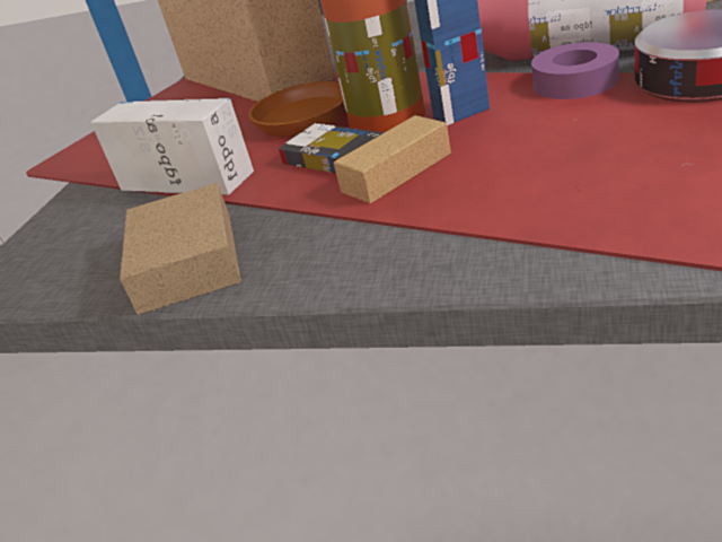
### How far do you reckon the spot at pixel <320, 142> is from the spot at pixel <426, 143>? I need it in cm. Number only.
8.5

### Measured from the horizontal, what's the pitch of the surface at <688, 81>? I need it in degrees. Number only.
90

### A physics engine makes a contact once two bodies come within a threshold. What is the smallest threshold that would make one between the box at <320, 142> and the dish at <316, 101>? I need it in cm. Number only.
1.0

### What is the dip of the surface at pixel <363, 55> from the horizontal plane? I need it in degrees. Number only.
90

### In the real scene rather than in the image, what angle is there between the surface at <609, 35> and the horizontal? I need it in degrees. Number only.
69

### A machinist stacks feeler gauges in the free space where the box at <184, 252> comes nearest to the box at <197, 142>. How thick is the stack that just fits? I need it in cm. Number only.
2.7

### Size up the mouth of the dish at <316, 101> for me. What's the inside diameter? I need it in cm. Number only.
8.0

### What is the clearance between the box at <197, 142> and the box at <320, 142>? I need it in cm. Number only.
2.2

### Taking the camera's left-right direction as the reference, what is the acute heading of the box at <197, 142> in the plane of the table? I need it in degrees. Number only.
25

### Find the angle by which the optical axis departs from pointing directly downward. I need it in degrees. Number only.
56

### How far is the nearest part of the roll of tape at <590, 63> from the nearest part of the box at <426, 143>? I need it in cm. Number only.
9.9

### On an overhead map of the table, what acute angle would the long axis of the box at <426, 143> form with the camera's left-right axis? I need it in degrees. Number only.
41

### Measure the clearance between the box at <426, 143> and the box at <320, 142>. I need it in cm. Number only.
0.9

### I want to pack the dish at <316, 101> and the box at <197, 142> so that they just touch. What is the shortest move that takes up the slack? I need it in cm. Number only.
4.8

